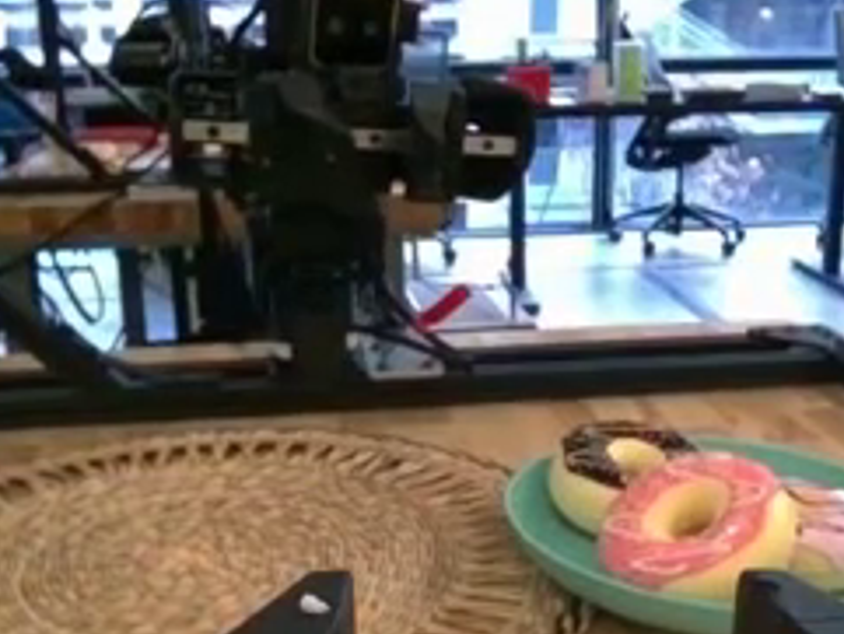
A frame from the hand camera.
Along the camera's viewing axis, the teal plate @ (562,551) is 51.8 cm out.
The pink donut @ (702,527) is approximately 8.1 cm in width.
